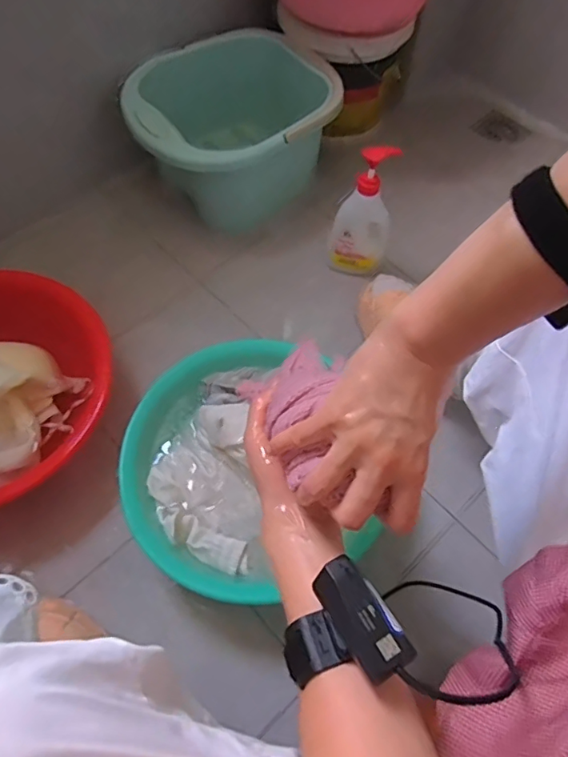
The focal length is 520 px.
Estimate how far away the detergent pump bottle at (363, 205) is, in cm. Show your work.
Endpoints: (373, 146), (352, 274)
True size ≈ 22.3 cm
Size in the image = √((373 − 352)² + (274 − 146)²) = 130 px
Distance = focal length × true size ÷ size in the image = 520 × 22.3 ÷ 130 = 89.2 cm
